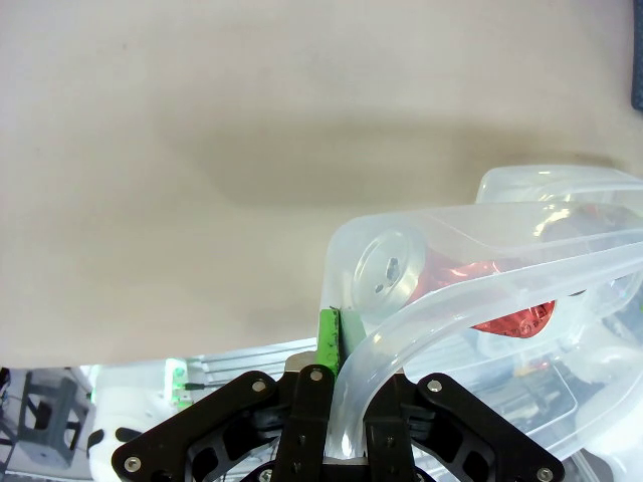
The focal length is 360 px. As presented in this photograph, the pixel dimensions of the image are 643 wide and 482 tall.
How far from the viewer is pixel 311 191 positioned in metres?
0.328

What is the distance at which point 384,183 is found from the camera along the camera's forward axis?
33.9 centimetres

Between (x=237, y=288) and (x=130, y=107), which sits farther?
(x=237, y=288)

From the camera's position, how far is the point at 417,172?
0.340 meters

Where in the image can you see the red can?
[513,318]

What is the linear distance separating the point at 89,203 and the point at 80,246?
0.050m

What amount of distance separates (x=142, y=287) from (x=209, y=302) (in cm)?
7.3

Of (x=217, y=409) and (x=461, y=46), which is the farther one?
(x=461, y=46)

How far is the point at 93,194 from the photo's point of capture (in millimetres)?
280

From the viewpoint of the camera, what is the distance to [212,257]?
13.42 inches

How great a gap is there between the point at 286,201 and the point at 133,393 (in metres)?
0.393

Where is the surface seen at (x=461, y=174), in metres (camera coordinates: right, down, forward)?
(0.144, -0.074, 0.352)

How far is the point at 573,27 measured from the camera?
280 mm

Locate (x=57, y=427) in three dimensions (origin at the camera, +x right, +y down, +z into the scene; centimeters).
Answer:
(-135.5, 93.0, 135.0)

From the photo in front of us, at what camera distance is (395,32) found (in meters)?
0.265

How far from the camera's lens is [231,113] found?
27.5 cm

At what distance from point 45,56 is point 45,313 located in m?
0.278

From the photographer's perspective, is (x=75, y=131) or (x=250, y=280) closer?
(x=75, y=131)
